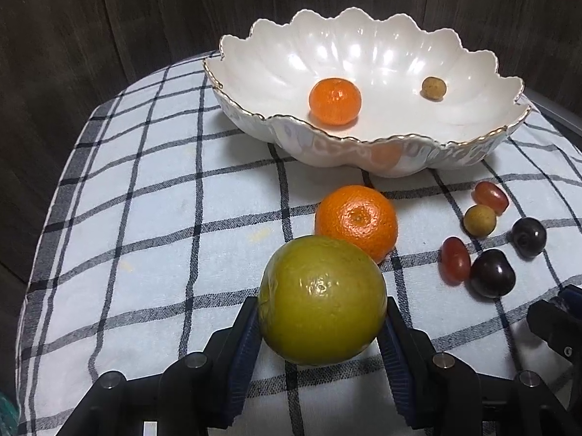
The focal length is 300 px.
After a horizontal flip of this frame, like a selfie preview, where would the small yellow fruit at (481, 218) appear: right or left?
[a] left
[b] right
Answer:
[a]
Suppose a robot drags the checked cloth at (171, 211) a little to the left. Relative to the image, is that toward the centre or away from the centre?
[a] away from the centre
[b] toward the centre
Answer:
[a]
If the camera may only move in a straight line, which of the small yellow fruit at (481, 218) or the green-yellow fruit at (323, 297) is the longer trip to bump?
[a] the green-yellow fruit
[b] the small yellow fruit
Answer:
[b]
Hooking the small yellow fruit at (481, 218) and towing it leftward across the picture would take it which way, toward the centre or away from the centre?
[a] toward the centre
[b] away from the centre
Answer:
[a]
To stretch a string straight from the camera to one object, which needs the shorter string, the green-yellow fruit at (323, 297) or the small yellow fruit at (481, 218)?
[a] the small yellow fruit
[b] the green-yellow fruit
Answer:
[b]
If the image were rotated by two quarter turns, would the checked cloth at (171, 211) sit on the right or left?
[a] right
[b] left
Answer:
[a]
